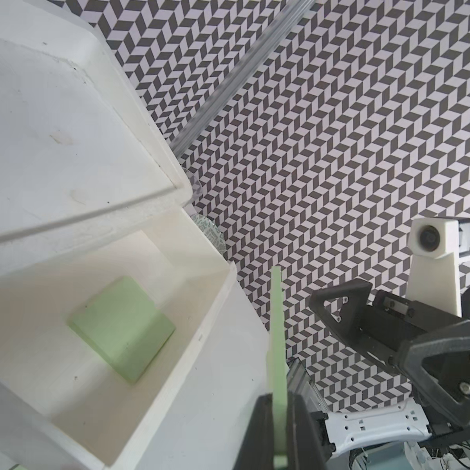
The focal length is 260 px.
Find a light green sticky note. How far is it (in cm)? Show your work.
Location: (119, 324)
Edges: (94, 296), (155, 354)
Apparent size = sqrt((155 - 94)^2 + (354 - 296)^2) = 84 px
Actual size: about 8.0 cm
Depth = focal length * actual size / apparent size = 260 * 8.0 / 84 = 24.8 cm
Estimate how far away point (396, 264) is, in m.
0.676
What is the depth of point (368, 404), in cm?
74.8
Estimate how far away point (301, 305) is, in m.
0.782
